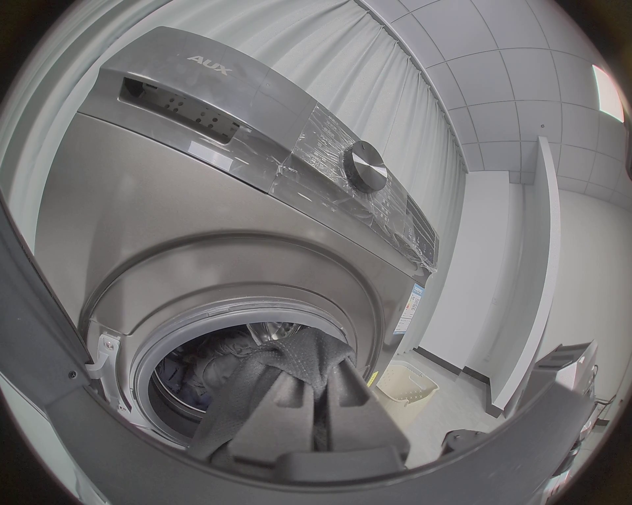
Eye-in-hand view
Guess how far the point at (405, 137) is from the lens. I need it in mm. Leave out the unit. 1017
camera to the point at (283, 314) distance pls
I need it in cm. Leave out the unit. 17.0
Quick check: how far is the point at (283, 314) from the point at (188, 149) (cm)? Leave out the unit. 17.1
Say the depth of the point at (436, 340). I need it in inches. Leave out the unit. 70.4
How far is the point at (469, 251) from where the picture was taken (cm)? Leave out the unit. 182.5
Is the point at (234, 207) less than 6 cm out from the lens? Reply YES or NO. NO
